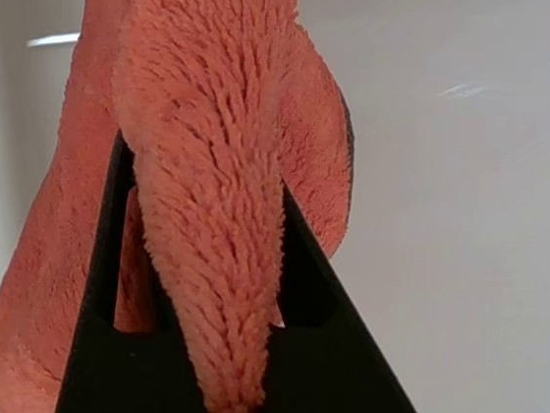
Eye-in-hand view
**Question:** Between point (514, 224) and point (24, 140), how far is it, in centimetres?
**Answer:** 25.3 centimetres

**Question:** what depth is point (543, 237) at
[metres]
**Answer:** 0.349 metres

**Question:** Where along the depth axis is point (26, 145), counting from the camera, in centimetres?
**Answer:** 31.2 centimetres

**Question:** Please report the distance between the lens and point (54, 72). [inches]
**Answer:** 12.3 inches

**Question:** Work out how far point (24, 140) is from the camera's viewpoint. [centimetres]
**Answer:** 31.1 centimetres

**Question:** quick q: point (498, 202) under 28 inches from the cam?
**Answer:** yes

